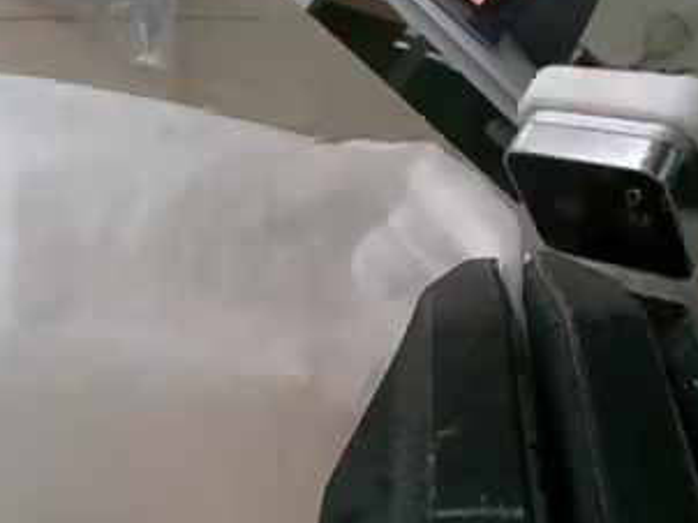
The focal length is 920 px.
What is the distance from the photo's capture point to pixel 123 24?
0.468 metres

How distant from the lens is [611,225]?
17.4 centimetres

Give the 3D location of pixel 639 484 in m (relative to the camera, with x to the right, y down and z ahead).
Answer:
(0.019, 0.015, 0.060)

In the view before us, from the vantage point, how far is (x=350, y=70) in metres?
0.685

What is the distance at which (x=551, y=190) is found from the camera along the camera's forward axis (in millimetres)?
172

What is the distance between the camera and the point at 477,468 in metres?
0.063

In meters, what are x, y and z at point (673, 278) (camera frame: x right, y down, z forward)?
(0.065, 0.004, 0.179)

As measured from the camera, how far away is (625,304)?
0.252 ft

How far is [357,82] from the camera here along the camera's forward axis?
2.213 feet

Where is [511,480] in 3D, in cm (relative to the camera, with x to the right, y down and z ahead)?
(1.1, 1.5, 6.2)

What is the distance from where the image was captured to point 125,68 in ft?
1.469

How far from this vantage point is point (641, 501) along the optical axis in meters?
0.059
